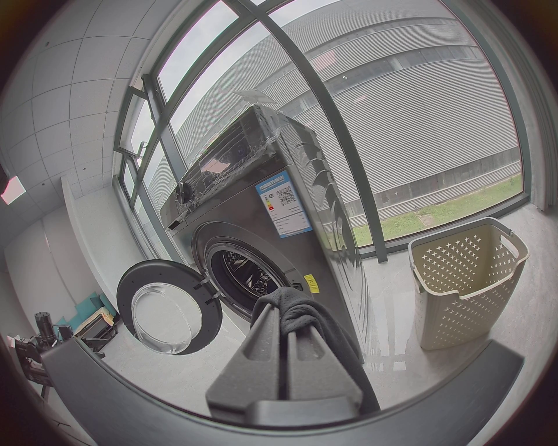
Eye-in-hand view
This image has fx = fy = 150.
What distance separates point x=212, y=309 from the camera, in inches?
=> 20.6 inches
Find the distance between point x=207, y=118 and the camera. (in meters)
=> 1.110 meters
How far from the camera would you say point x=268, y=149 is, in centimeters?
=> 22.0 centimeters
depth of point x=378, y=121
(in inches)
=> 26.3 inches
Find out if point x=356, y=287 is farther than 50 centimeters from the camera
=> No
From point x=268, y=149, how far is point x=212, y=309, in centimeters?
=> 61.1 centimeters
